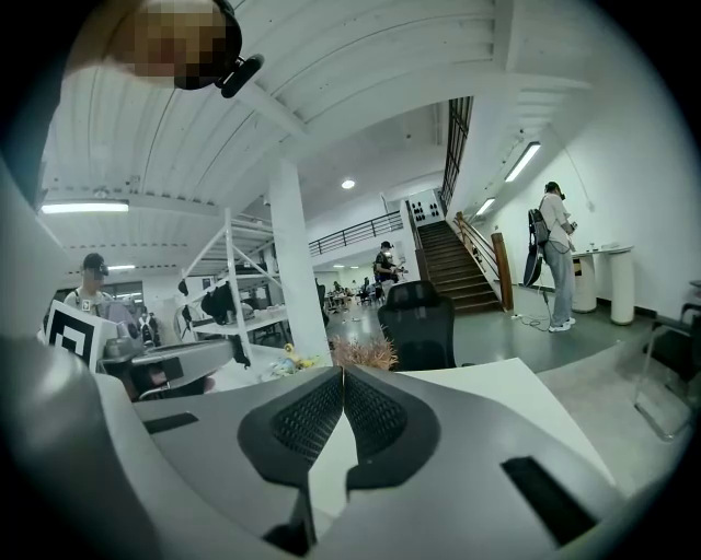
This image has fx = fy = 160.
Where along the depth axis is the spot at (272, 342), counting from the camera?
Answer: 323 centimeters
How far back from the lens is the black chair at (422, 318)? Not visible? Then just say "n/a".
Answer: 101 centimeters
